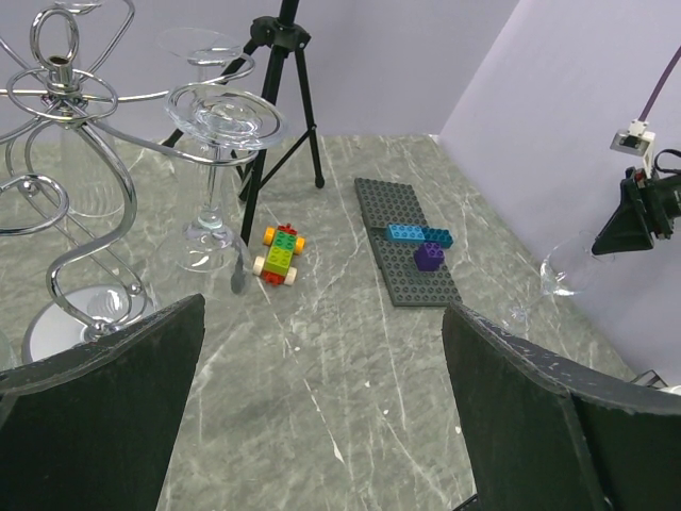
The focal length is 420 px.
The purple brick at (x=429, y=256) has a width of 5.0 cm.
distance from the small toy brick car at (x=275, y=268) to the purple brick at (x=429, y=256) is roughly 25.8 cm
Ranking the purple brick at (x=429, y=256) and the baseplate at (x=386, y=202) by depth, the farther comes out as the baseplate.
